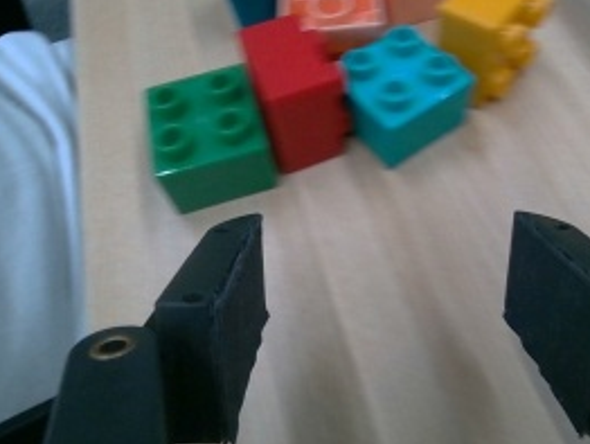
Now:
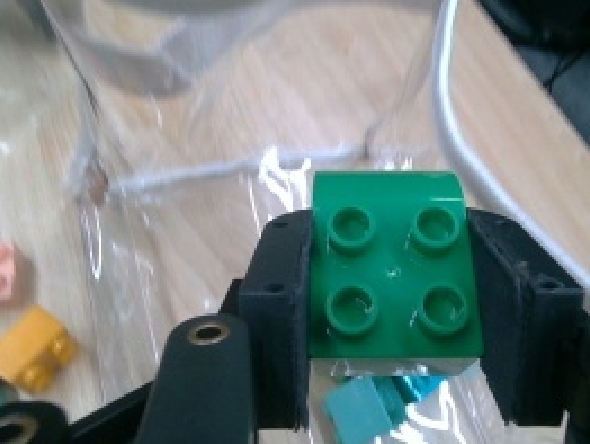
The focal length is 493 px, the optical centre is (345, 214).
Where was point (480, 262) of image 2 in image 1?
on the gripper
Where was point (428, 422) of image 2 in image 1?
out of view
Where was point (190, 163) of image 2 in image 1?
out of view
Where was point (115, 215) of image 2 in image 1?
out of view
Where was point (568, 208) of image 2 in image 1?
out of view
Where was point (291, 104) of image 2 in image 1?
out of view
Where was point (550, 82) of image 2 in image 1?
out of view
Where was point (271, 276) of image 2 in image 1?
on the gripper
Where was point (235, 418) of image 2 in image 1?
on the gripper
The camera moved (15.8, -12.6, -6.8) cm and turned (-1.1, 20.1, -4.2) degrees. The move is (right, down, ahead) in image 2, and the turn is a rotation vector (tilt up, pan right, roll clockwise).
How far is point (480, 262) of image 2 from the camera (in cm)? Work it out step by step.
In image 1: it moves with the camera, so can't triangulate
Depth ~ 9.0 cm
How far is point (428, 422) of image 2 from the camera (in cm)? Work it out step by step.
In image 1: out of view, so can't triangulate
Depth ~ 28.5 cm
